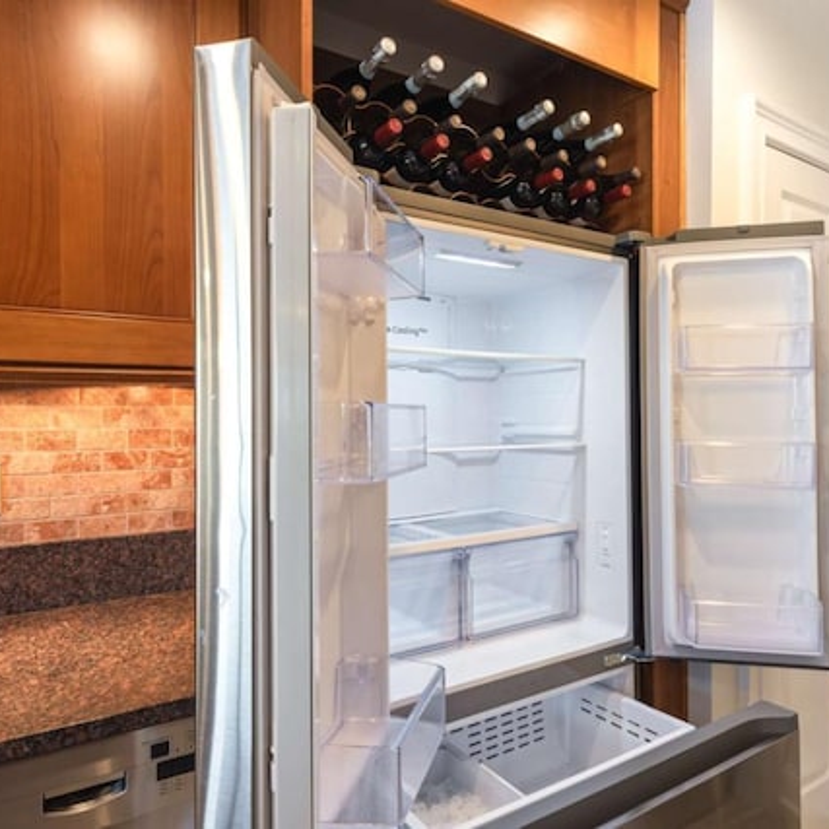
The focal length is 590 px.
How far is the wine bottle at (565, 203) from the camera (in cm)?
140.8
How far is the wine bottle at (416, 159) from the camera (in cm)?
120.3
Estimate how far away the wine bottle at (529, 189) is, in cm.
136.0
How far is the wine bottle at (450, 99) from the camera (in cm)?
131.4
